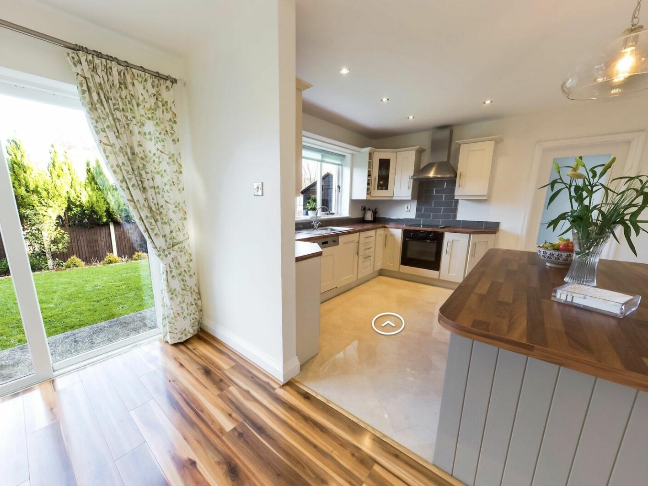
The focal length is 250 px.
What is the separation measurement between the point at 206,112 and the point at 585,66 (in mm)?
2228

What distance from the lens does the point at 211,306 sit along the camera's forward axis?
214 centimetres

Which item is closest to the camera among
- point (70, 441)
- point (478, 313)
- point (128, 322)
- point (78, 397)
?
point (478, 313)

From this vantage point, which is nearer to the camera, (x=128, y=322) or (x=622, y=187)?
(x=128, y=322)

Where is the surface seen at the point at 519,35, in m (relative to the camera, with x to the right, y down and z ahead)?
(1.26, -1.37, 1.77)

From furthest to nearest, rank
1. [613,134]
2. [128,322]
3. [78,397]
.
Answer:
[613,134] > [128,322] > [78,397]

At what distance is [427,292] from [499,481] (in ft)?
8.17

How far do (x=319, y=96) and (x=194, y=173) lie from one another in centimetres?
157

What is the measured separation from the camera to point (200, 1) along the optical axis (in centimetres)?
131

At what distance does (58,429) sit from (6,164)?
1.57 meters

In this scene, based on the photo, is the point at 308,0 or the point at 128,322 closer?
the point at 308,0

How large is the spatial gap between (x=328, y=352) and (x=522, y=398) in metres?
1.31

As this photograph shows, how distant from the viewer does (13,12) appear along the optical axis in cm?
121

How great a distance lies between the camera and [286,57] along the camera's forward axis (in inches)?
53.2

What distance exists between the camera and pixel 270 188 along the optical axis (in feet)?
4.84

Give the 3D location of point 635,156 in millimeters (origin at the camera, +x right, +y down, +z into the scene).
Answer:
(3241, -913, 2935)

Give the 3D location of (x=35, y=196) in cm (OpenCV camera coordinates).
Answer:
(-193, -30, 146)

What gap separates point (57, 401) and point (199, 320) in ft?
3.22

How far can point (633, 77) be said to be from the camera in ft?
4.56

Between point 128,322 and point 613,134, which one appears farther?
point 613,134

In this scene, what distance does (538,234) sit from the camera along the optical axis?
3.52 metres

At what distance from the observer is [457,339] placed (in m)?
1.08

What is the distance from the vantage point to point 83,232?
5.52 ft
